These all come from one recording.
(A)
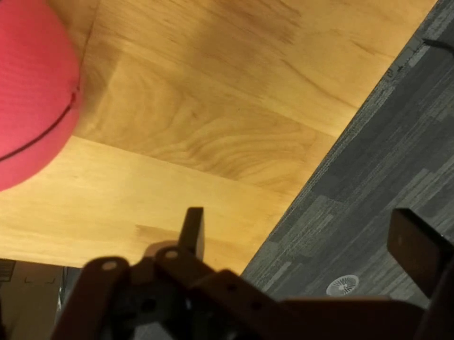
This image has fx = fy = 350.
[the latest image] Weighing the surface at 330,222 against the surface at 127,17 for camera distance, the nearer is the surface at 127,17.
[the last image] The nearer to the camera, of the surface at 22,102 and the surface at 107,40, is the surface at 22,102.
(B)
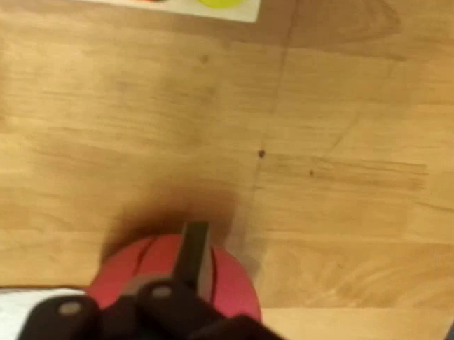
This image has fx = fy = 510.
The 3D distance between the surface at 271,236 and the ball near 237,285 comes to 7.6cm.
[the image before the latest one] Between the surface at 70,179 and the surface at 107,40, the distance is 12.1cm.
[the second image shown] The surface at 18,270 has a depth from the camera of 38.5cm.
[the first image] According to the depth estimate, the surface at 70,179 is 29.2cm from the camera.
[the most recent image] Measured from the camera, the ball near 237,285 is 33.4cm away.
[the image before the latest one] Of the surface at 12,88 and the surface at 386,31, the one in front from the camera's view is the surface at 12,88.
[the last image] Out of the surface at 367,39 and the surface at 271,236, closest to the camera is the surface at 367,39.
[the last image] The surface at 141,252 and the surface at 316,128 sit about 14.5cm from each other.
